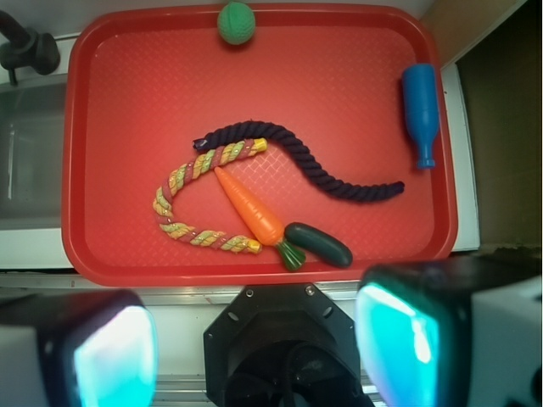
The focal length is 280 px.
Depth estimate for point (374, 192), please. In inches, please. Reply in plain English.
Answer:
From the viewpoint of this photo, point (374, 192) is 11 inches away.
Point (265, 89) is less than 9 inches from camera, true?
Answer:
nope
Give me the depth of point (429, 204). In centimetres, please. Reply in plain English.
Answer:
Point (429, 204) appears at a camera distance of 30 centimetres.
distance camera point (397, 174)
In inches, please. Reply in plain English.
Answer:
The depth of point (397, 174) is 12 inches.
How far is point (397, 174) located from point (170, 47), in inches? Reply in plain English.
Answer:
Straight-line distance, point (397, 174) to point (170, 47): 11 inches.
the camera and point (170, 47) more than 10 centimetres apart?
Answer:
yep
